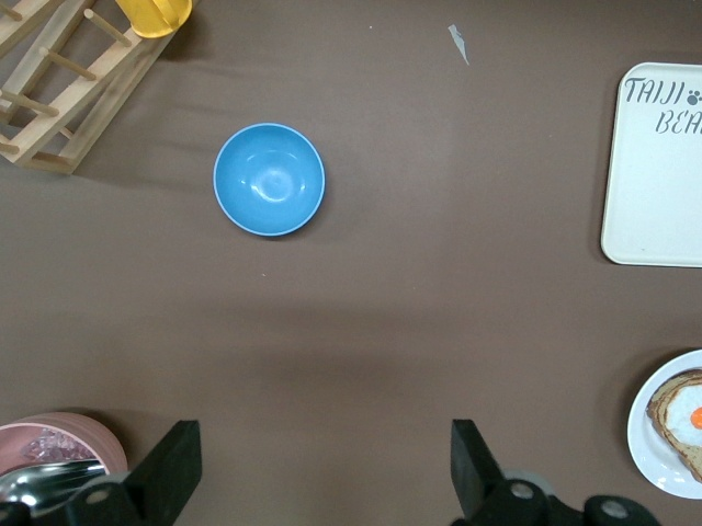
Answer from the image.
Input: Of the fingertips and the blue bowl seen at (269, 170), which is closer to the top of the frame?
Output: The blue bowl seen at (269, 170).
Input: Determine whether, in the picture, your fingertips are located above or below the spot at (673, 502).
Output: Above.
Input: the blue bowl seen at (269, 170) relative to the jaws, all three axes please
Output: Left: 10.1 cm, up: 15.4 cm and forward: 40.1 cm.
